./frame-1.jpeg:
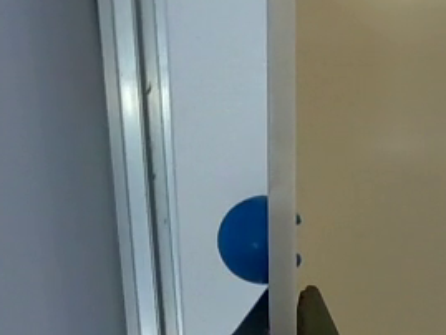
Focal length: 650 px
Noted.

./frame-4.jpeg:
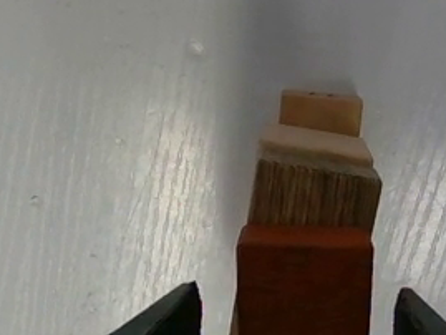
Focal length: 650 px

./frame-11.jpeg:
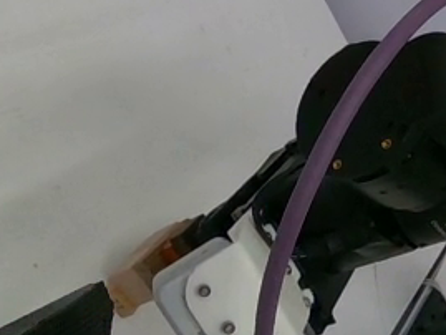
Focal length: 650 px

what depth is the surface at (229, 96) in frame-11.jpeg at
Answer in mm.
689 millimetres
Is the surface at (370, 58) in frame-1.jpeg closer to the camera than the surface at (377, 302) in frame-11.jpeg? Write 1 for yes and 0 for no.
1
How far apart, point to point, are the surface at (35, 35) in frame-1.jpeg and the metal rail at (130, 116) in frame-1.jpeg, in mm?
50 millimetres
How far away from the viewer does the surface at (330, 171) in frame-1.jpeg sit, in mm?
177 millimetres
